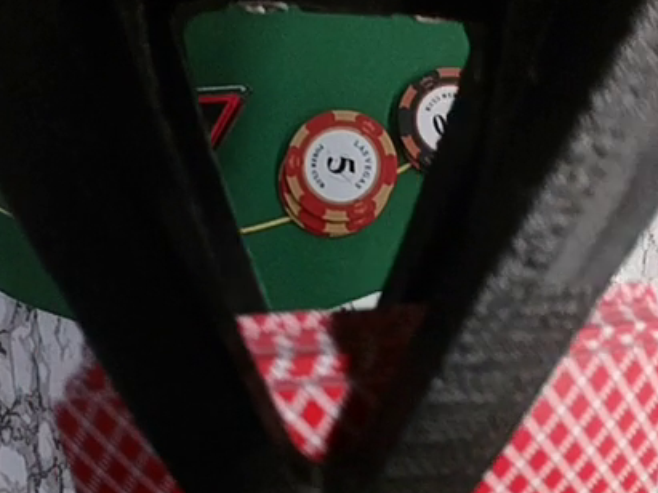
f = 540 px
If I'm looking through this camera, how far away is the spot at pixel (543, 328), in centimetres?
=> Somewhere near 3.3 cm.
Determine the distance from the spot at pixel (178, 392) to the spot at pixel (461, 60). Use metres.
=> The distance is about 0.188 m.
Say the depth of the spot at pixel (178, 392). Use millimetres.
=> 34 mm, roughly.
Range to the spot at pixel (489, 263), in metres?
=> It's about 0.032 m away.
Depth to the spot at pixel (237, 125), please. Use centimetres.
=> Close to 20.4 cm.
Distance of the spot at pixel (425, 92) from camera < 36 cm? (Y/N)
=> Y.
